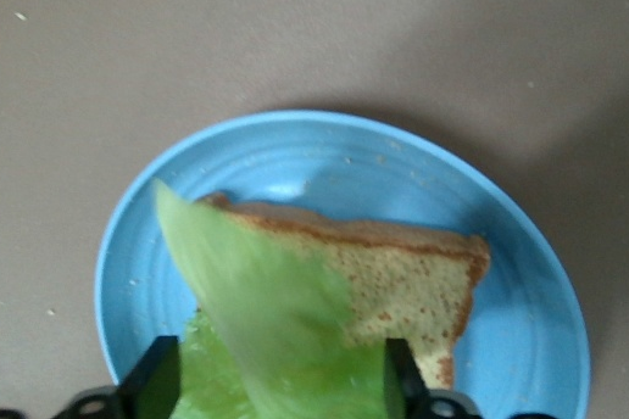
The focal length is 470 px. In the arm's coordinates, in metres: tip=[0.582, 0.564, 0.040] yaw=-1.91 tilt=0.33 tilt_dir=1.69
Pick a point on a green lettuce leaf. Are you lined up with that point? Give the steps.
Green lettuce leaf: at (282, 401)
Going straight down, the gripper lands at: (285, 358)
Offset right in the image ≈ 0.002 m
Offset up in the image ≈ -0.011 m
Image right, in the arm's axes = (cos(yaw), sin(yaw)) = (cos(-1.91), sin(-1.91)) = (-0.333, -0.943)
Image up, in the arm's axes = (-sin(yaw), cos(yaw)) = (0.943, -0.333)
Move = offset right × image right + offset up × image up = 0.002 × (-0.333, -0.943) + (-0.011) × (0.943, -0.333) = (-0.011, 0.002) m
New position = tip + move = (0.582, 0.564) + (-0.011, 0.002) = (0.571, 0.566) m
Length of the move = √((-0.011)² + 0.002²) = 0.011 m
Lined up (within 0.02 m)? 0.011 < 0.02, so yes
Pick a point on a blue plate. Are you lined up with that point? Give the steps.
Blue plate: at (346, 167)
Going straight down, the gripper lands at: (285, 358)
Offset right in the image ≈ 0.014 m
Offset up in the image ≈ 0.061 m
Image right, in the arm's axes = (cos(yaw), sin(yaw)) = (cos(-1.91), sin(-1.91)) = (-0.333, -0.943)
Image up, in the arm's axes = (-sin(yaw), cos(yaw)) = (0.943, -0.333)
Move = offset right × image right + offset up × image up = 0.014 × (-0.333, -0.943) + 0.061 × (0.943, -0.333) = (0.053, -0.034) m
New position = tip + move = (0.582, 0.564) + (0.053, -0.034) = (0.635, 0.530) m
Length of the move = √(0.053² + (-0.034)²) = 0.063 m
Lined up (within 0.02 m)? 0.063 ≥ 0.02, so no
